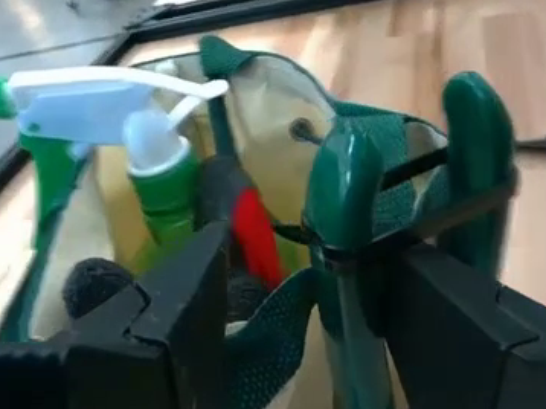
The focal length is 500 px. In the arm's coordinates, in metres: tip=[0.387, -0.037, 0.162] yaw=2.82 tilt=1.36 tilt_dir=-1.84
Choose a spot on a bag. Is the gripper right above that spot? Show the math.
Bag: pixel (267, 371)
Spot straight below the gripper: (314, 291)
Error right in the image ≈ -0.014 m
Error up in the image ≈ -0.012 m
Image right, in the arm's axes = (cos(yaw), sin(yaw)) = (cos(2.82), sin(2.82)) = (-0.949, 0.316)
Image up, in the arm's axes = (-sin(yaw), cos(yaw)) = (-0.316, -0.949)
Move = error right * image right + error up * image up = -0.014 * (-0.949, 0.316) + (-0.012) * (-0.316, -0.949) = (0.017, 0.007) m
Target = tip + move = (0.387, -0.037) + (0.017, 0.007) = (0.404, -0.030) m
Length of the move = sqrt(0.017^2 + 0.007^2) = 0.018 m
Lined up (within 0.02 m)? 0.018 < 0.02, so yes
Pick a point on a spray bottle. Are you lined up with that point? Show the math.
Spray bottle: pixel (80, 107)
Spot straight below the gripper: (314, 291)
Error right in the image ≈ -0.077 m
Error up in the image ≈ 0.085 m
Image right, in the arm's axes = (cos(yaw), sin(yaw)) = (cos(2.82), sin(2.82)) = (-0.949, 0.316)
Image up, in the arm's axes = (-sin(yaw), cos(yaw)) = (-0.316, -0.949)
Move = error right * image right + error up * image up = -0.077 * (-0.949, 0.316) + 0.085 * (-0.316, -0.949) = (0.046, -0.105) m
Target = tip + move = (0.387, -0.037) + (0.046, -0.105) = (0.433, -0.142) m
Length of the move = sqrt(0.046^2 + (-0.105)^2) = 0.115 m
Lined up (within 0.02 m)? 0.115 >= 0.02, so no
